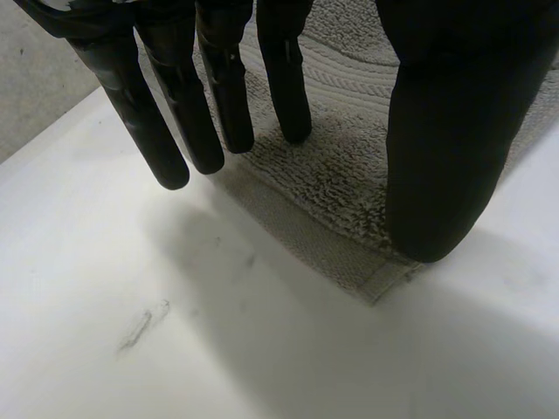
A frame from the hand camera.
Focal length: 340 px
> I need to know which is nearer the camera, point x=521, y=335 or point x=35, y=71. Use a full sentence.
Depth-wise, of point x=521, y=335 and point x=35, y=71, the nearer is point x=521, y=335.
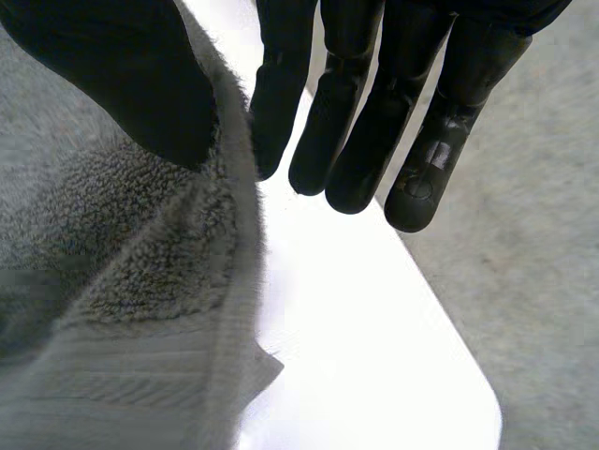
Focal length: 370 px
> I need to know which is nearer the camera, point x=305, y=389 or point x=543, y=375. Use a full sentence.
Depth-wise, of point x=305, y=389 and point x=543, y=375, the nearer is point x=305, y=389.
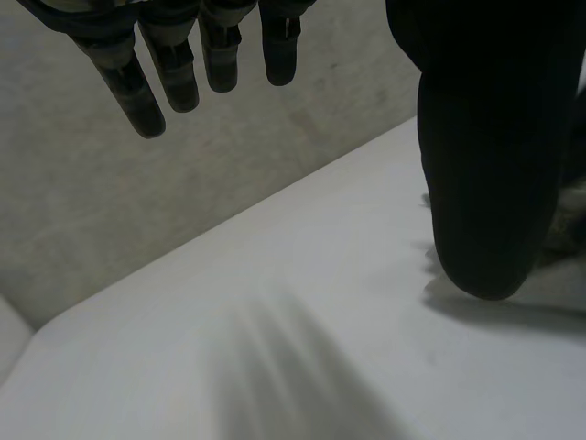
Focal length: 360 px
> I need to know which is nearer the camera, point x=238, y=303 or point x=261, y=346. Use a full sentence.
Depth-wise, of point x=238, y=303 and point x=261, y=346, the nearer is point x=261, y=346.
